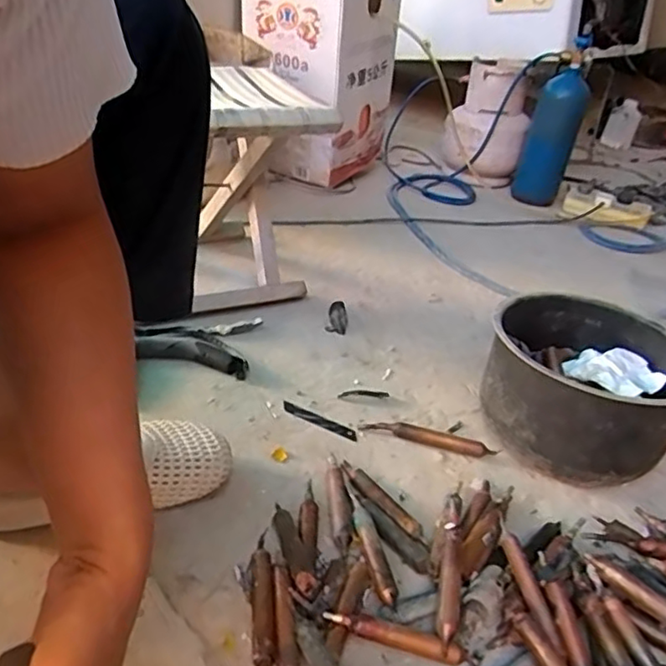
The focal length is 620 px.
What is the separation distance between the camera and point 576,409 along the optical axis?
645 millimetres

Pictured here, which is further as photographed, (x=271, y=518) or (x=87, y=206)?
(x=271, y=518)

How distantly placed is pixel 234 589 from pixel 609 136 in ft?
6.27

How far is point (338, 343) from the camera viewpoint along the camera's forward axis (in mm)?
894

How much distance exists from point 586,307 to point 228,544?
0.54 metres

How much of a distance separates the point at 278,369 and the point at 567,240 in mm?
830

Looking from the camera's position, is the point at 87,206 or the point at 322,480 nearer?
the point at 87,206

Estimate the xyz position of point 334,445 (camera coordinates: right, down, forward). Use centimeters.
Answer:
(0.1, 12.9, 71.6)

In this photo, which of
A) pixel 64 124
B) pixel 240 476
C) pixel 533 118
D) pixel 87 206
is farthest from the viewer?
pixel 533 118

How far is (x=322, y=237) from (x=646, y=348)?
59.4cm

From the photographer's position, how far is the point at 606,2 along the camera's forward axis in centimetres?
165.1

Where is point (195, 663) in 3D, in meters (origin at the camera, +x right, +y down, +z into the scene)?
(-0.109, 0.261, 0.488)

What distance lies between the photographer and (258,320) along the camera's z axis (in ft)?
2.89

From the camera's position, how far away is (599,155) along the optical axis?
2003 millimetres

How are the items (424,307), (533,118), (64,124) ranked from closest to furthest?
(64,124) < (424,307) < (533,118)

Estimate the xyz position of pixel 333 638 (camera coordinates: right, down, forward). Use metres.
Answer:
(0.000, 0.254, 0.519)

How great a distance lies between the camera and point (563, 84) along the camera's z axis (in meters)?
1.36

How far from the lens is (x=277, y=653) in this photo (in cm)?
49.5

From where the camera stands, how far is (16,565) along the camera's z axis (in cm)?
53.1

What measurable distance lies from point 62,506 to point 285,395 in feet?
1.48

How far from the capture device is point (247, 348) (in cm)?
84.1

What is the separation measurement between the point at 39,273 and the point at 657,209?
1.53 meters

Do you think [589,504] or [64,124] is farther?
[589,504]
